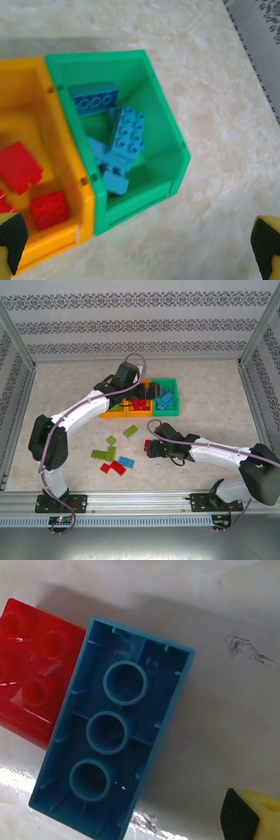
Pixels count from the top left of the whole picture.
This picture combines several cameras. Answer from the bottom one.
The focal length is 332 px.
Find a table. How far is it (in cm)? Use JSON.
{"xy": [270, 577], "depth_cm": 10.6}
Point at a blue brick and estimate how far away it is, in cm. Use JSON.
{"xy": [112, 741], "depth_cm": 10.4}
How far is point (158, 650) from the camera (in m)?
0.098
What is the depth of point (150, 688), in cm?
10.0
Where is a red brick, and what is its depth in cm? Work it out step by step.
Location: (28, 674)
Edges: (6, 728), (47, 613)
Span in pixels = √((47 − 6)² + (728 − 613)²) = 122 px
Real span ≈ 4.3 cm
Distance = focal length × real span ÷ span in pixels = 332 × 4.3 ÷ 122 = 11.7 cm
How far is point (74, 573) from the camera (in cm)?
12.3
